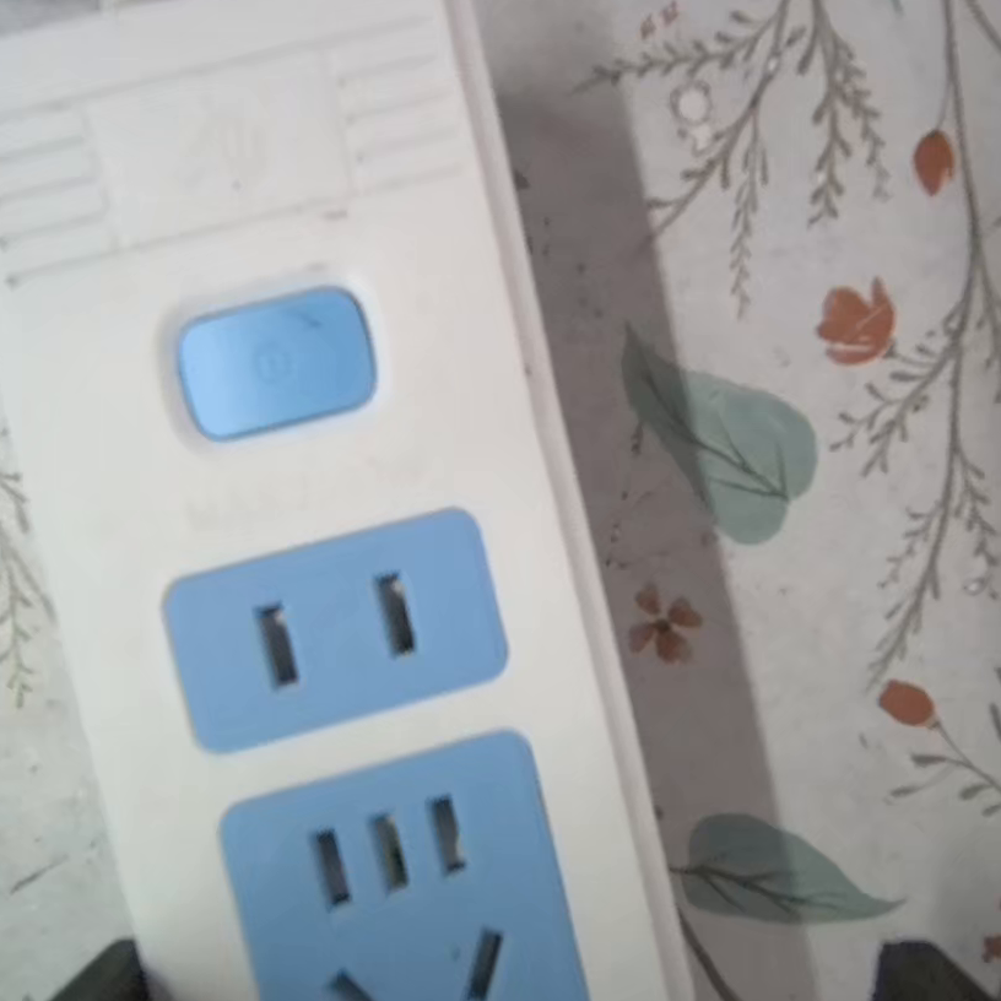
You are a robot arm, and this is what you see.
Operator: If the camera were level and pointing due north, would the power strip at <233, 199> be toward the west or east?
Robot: west
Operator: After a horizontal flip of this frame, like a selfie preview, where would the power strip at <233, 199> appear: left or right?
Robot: right
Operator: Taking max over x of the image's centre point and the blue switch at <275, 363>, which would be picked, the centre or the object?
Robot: the centre
